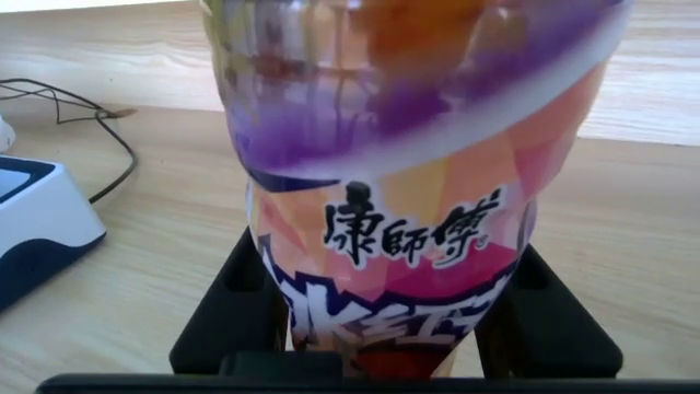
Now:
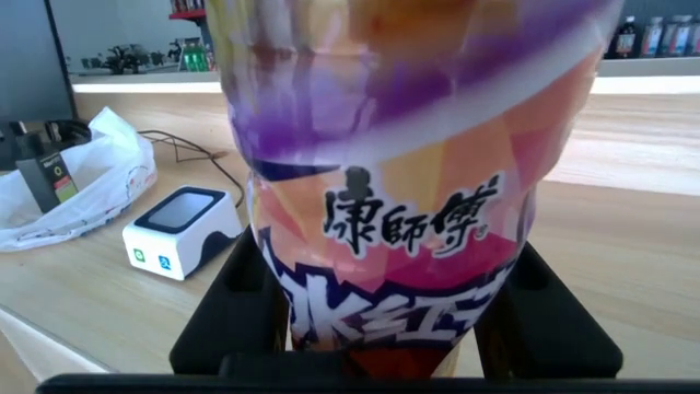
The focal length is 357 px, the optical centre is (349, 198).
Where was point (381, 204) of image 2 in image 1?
moved
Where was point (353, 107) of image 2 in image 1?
moved
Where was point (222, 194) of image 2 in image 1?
[50, 168]
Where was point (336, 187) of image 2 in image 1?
moved
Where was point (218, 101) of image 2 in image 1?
[109, 31]
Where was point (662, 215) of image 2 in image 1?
out of view
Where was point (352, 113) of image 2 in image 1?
moved
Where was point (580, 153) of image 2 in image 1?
[665, 93]
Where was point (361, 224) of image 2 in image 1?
moved
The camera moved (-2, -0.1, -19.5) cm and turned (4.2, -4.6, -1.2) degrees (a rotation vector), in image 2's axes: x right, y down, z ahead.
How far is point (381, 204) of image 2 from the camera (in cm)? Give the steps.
Same point in image 1: it moved, so can't triangulate
Depth by eye ≈ 5.8 cm
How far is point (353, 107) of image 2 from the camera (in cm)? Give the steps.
Same point in image 1: it moved, so can't triangulate
Depth by eye ≈ 5.0 cm
